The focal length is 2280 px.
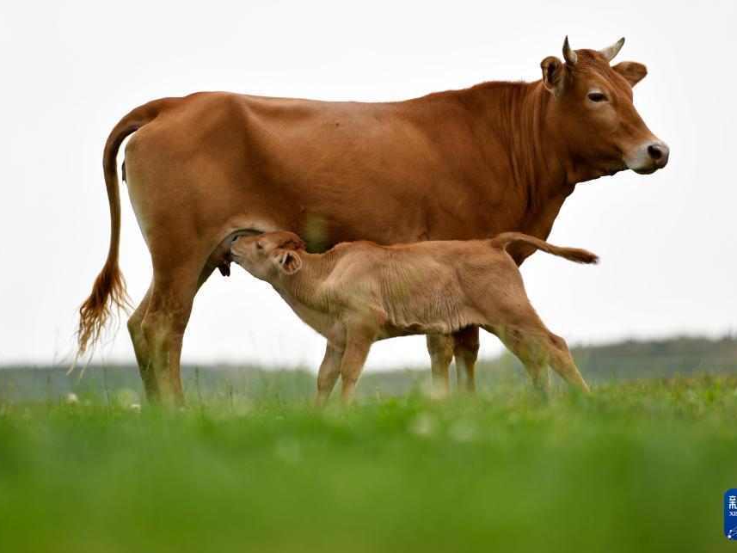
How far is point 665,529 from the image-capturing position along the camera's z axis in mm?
7512

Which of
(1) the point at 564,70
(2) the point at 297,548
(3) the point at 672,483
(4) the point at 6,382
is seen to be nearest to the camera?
(2) the point at 297,548

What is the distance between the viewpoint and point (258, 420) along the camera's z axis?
12.1 meters

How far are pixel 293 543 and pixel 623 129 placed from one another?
12356mm

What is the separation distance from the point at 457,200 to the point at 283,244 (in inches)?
87.8

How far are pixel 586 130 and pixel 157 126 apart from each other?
3.78 metres

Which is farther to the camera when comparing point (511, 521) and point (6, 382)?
point (6, 382)

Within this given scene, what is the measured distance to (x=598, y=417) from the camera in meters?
12.2

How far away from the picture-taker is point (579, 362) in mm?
17303

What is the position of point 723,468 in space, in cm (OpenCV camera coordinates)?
(138, 75, 890)

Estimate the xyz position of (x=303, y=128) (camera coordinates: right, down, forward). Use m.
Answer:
(-0.52, -1.18, 18.25)

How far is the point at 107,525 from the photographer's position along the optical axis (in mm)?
7366

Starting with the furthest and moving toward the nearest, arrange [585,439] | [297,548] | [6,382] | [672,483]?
[6,382] → [585,439] → [672,483] → [297,548]

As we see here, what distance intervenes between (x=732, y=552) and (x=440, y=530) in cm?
92

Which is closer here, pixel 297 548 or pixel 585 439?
pixel 297 548

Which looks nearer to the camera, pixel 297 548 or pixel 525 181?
pixel 297 548

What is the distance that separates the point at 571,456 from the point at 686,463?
602mm

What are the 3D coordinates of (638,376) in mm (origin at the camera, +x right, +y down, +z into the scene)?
(2847, 1052, 24089)

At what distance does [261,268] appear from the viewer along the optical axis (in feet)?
56.5

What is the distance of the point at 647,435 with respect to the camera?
10200mm

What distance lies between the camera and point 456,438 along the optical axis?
10.1 meters

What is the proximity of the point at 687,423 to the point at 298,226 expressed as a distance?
6.44 meters

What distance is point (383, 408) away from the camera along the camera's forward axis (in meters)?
12.5
